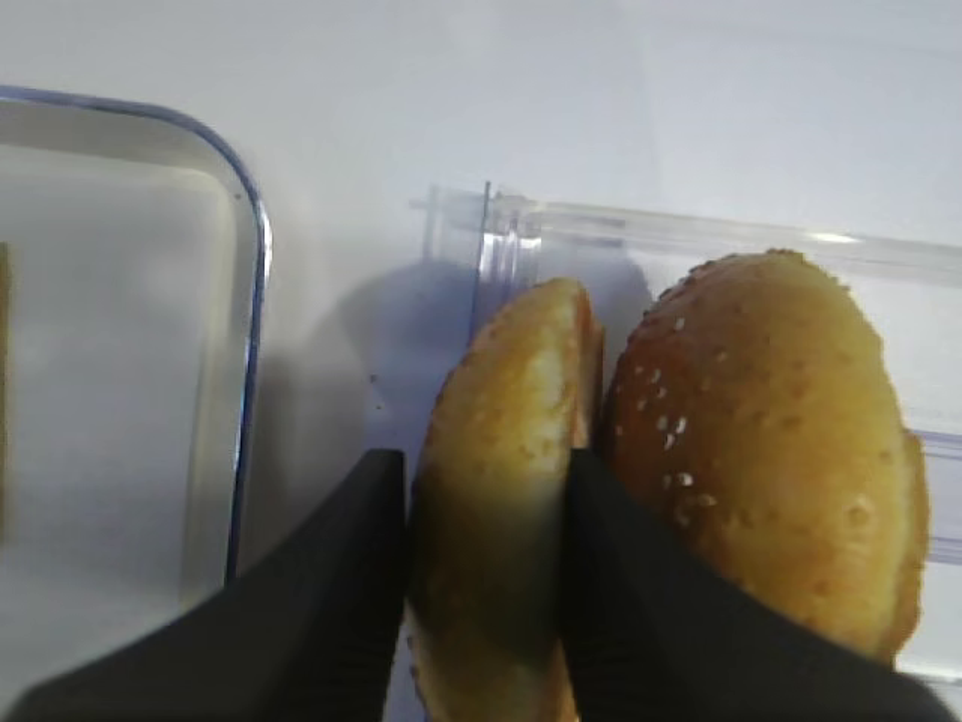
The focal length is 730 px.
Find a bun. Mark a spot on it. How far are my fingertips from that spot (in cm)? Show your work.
Where the fingertips would meet: pixel (482, 488), depth ~ 12.2 cm
Bun: pixel (753, 421), depth ~ 10.9 cm
Ahead = object depth - fingertip depth = 10.9 - 12.2 = -1.3 cm
Right of the fingertips ~ 4.0 cm
Down from the fingertips ~ -1.3 cm
Total distance = sqrt(ahead**2 + right**2 + down**2) = sqrt((-1.3)**2 + 4.0**2 + (-1.3)**2) = 4.4 cm
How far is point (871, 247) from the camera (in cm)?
19.6
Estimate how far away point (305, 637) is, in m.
0.066
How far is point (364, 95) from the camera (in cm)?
19.3
